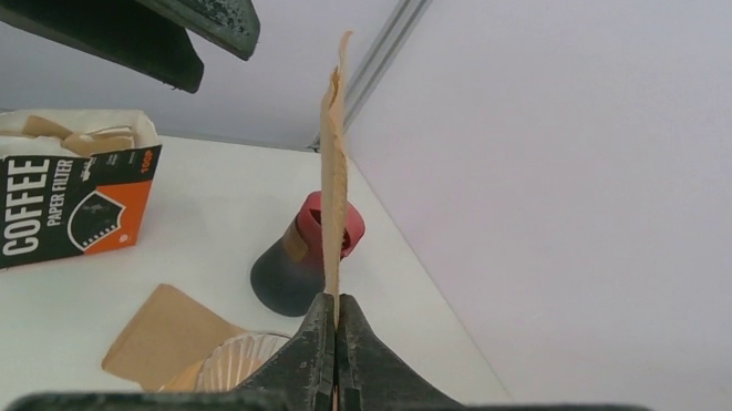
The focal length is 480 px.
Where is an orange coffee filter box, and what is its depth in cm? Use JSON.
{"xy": [65, 163], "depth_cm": 37.5}
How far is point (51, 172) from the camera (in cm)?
37.4
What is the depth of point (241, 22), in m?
0.149
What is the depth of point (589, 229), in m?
0.594
